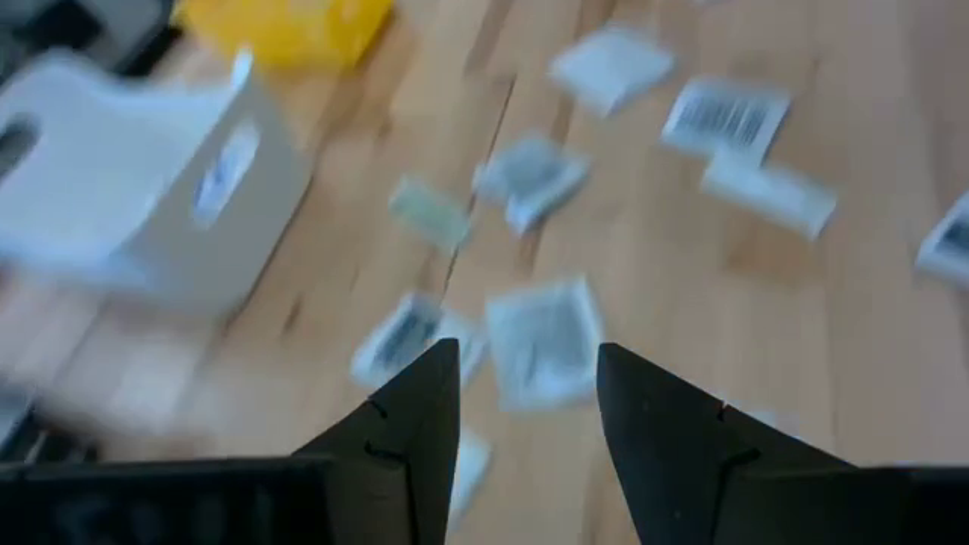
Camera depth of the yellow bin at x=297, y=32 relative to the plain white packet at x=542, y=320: farther.
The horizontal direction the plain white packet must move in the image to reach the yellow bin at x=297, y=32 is left.
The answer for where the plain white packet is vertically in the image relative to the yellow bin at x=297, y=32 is down.
